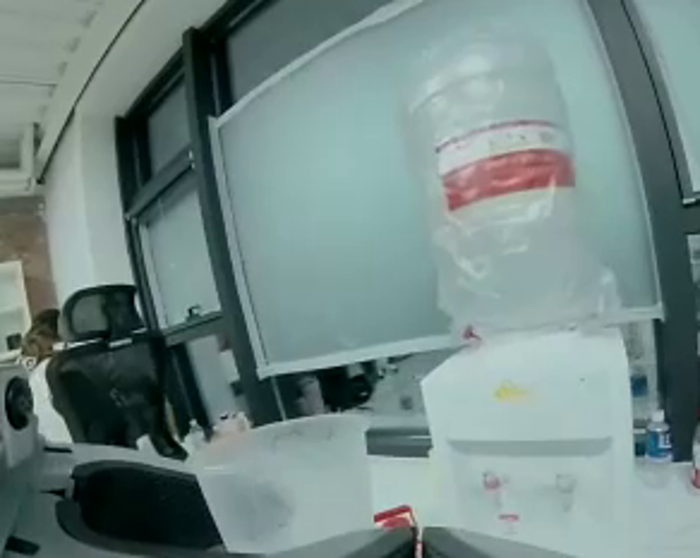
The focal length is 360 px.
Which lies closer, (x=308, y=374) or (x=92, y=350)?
(x=92, y=350)

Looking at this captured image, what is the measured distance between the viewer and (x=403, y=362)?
1.399 m

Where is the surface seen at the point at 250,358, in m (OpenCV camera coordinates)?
(-0.461, 0.348, 1.647)

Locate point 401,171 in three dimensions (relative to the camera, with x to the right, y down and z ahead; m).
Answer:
(0.161, -0.358, 1.200)

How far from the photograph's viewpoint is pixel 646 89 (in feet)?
2.304

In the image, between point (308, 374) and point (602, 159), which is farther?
point (308, 374)

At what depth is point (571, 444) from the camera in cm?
37.8

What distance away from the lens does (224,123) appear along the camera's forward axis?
1744 mm

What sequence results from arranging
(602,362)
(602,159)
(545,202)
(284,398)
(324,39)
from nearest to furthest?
(602,362), (545,202), (602,159), (324,39), (284,398)

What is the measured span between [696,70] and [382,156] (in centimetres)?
97.1

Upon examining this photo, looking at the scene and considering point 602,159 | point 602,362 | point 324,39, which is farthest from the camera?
point 324,39

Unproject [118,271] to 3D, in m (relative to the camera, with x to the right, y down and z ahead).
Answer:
(-1.409, -0.088, 2.144)

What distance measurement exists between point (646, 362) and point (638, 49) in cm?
94.7

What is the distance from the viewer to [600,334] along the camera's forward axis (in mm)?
464

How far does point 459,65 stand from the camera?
484mm

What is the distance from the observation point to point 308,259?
146.7 centimetres

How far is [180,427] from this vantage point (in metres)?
2.119

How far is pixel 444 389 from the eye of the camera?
1.608 ft

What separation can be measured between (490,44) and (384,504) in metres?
1.099

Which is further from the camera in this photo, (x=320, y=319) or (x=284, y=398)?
(x=284, y=398)

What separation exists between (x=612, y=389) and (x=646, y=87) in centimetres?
83.4

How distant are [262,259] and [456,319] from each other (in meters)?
1.194

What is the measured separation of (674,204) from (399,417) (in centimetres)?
124.2
